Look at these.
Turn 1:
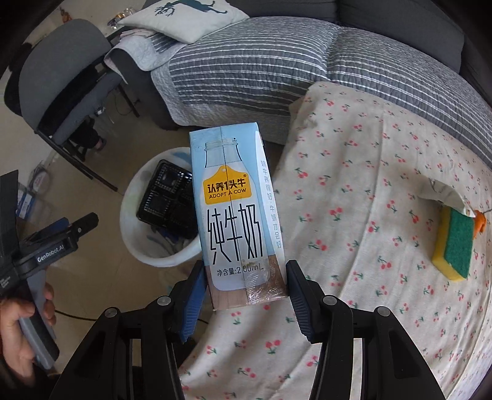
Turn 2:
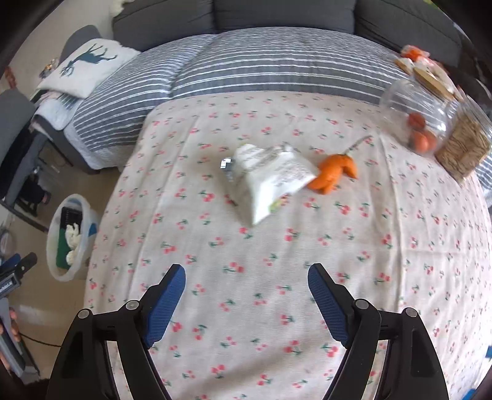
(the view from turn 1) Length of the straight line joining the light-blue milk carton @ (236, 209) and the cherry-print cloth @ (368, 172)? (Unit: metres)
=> 0.186 m
